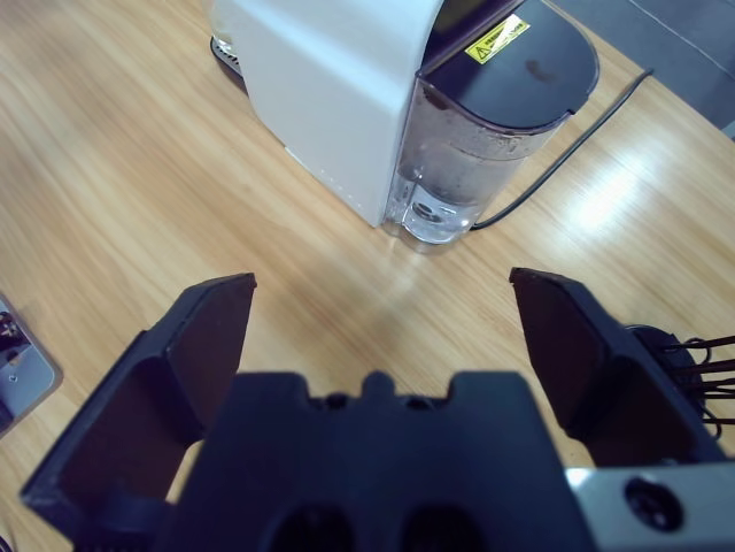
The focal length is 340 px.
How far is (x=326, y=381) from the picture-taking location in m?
0.287

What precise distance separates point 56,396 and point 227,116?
0.294 meters

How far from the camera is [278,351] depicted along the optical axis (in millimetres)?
290

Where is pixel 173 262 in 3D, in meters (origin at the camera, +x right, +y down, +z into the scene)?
(-0.180, -0.026, 0.302)

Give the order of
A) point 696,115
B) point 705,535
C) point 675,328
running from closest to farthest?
point 705,535, point 675,328, point 696,115

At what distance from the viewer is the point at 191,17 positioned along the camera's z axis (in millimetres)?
382

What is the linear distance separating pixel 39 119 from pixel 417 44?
399 millimetres

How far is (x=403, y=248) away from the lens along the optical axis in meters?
0.329

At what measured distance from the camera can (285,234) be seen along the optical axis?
320 millimetres

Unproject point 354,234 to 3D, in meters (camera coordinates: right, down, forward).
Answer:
(-0.022, -0.056, 0.328)

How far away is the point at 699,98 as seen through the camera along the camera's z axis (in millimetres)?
1532

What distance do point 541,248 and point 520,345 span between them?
0.103m

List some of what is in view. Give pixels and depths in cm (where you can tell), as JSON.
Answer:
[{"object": "water tank", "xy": [471, 174]}, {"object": "white coffee machine", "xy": [327, 79], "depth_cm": 21.4}, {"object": "yellow warning label", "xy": [497, 39], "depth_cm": 18.3}]

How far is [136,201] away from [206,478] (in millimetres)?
354

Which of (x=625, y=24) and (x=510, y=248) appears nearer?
(x=510, y=248)

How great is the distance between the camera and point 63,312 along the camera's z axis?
0.281m

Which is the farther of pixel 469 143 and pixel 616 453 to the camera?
pixel 469 143

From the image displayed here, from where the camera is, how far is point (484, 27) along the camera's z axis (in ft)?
0.605
